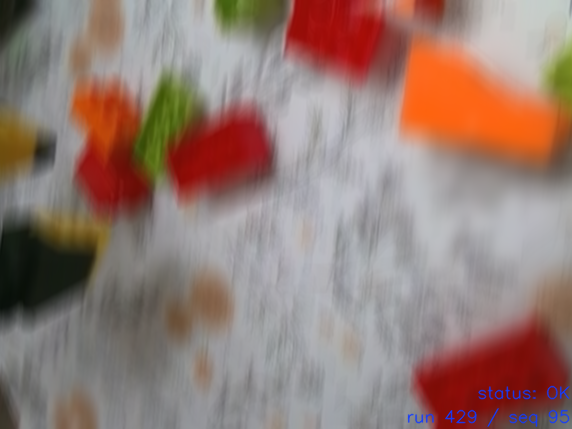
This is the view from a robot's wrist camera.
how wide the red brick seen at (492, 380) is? approx. 3 cm
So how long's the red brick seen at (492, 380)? approx. 7 cm
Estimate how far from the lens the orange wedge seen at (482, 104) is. approx. 23 cm
